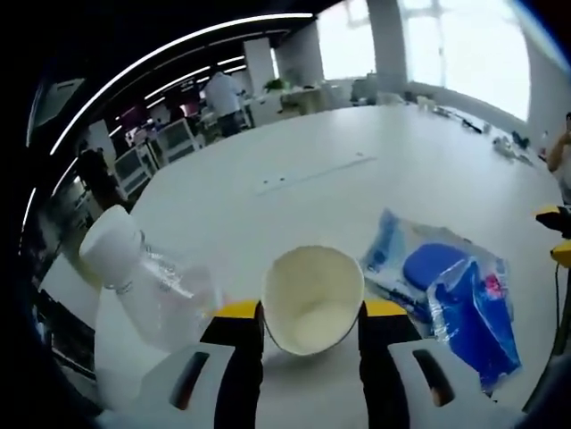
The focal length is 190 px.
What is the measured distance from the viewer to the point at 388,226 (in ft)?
0.73

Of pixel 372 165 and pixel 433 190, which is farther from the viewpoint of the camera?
pixel 372 165

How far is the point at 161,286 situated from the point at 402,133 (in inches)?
27.43

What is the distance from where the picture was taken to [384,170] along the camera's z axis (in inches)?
14.43

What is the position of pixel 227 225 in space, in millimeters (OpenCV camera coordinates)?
(-133, 8, 309)

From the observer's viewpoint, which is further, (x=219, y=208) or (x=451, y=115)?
(x=451, y=115)

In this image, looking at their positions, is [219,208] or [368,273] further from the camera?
[219,208]

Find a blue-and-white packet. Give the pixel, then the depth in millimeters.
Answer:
(419, 264), 186 millimeters

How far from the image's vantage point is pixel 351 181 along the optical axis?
0.35 m

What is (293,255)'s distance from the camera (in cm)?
13.3

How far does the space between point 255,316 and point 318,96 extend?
3287 mm

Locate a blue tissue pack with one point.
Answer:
(473, 313)

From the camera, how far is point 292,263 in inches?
5.14

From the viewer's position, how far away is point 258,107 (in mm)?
2399

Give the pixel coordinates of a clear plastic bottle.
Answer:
(147,286)

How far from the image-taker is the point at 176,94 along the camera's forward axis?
6.390 feet

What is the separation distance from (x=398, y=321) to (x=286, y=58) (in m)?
6.05

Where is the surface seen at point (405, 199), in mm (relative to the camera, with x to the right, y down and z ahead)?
(173, -36, 290)

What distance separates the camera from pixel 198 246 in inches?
11.10

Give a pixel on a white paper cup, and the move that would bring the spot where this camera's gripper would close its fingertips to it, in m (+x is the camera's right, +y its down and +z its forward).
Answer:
(312,290), offset (0.008, -0.005, -0.005)

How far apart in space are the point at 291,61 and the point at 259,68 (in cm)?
93.1
